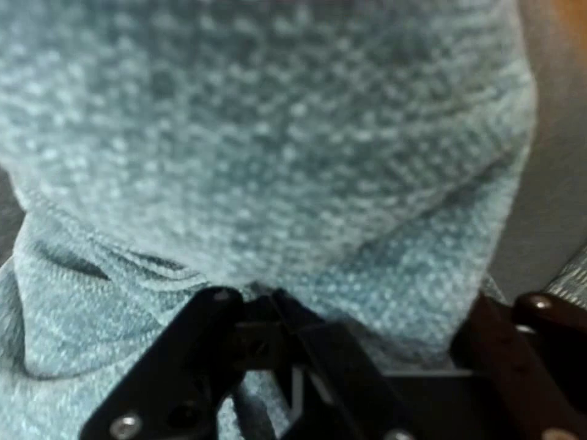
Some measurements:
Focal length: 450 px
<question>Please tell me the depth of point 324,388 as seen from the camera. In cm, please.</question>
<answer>8.6 centimetres</answer>
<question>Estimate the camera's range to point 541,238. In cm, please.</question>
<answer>87.2 centimetres</answer>
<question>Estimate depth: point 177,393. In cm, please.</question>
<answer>8.7 centimetres</answer>
